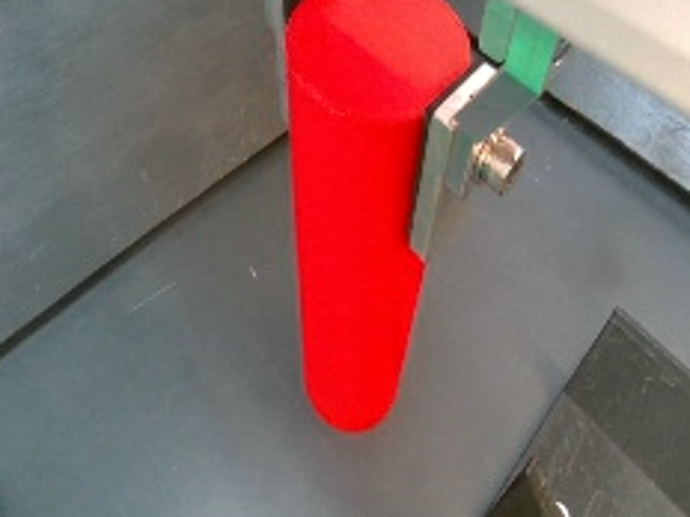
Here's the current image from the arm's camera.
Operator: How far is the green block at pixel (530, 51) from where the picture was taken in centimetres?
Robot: 9.2 centimeters
